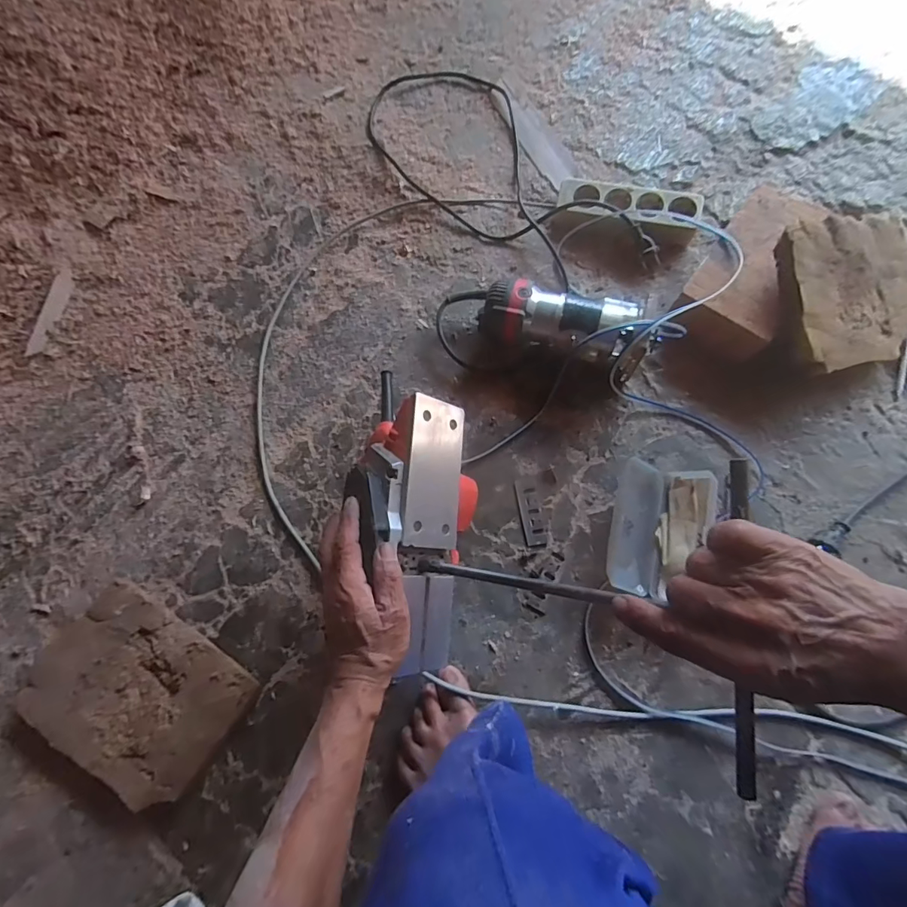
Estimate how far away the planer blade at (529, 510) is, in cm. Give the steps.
Edge pixels: (524, 479), (539, 548)
Real size ≈ 8.8 cm
Size in the image = √((539 − 524)² + (548 − 479)²) = 71 px
Focal length ≈ 460 px
Distance from the camera = focal length × real size ÷ size in the image = 460 × 8.8 ÷ 71 = 57.0 cm
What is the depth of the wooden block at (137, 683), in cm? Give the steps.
Edge pixels: (53, 635), (209, 761)
Real size ≈ 23.1 cm
Size in the image = √((209 − 53)² + (761 − 635)²) = 201 px
Distance from the camera = focal length × real size ÷ size in the image = 460 × 23.1 ÷ 201 = 52.9 cm
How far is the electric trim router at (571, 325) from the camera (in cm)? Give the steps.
Edge pixels: (485, 298), (647, 348)
Real size ≈ 22.1 cm
Size in the image = √((647 − 485)² + (348 − 298)²) = 170 px
Distance from the camera = focal length × real size ÷ size in the image = 460 × 22.1 ÷ 170 = 59.8 cm
